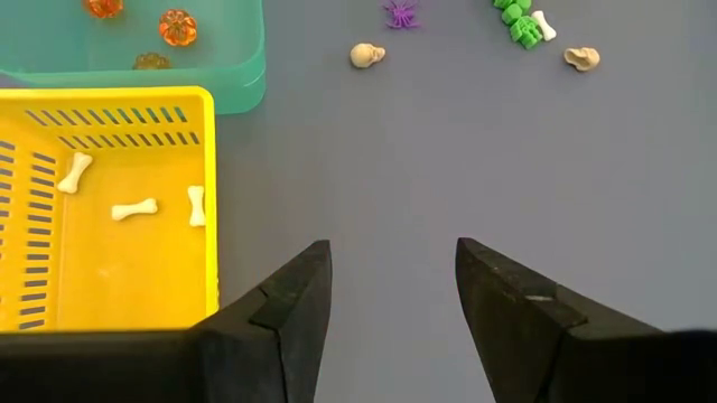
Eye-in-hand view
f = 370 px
gripper-frame offset to the purple spider?
A) 0.024 m to the right / 0.087 m down / 0.202 m forward
B) 0.024 m to the right / 0.087 m up / 0.202 m forward
C) 0.024 m to the left / 0.087 m down / 0.202 m forward
D) 0.024 m to the left / 0.087 m up / 0.202 m forward
B)
With depth held fixed, what translation aligns the gripper with the teal bin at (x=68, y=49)?
A) 0.186 m to the left / 0.064 m up
B) 0.186 m to the right / 0.064 m down
C) 0.186 m to the right / 0.064 m up
D) 0.186 m to the left / 0.064 m down
A)
Report the horizontal and vertical correction that brings the gripper in line with the yellow basket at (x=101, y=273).
A) 0.159 m to the right / 0.058 m up
B) 0.159 m to the right / 0.058 m down
C) 0.159 m to the left / 0.058 m up
D) 0.159 m to the left / 0.058 m down
D)
How far ahead of your fingertips is the teal bin, counting only the way the gripper faces?
A) 0.035 m
B) 0.018 m
C) 0.141 m
D) 0.071 m
C)
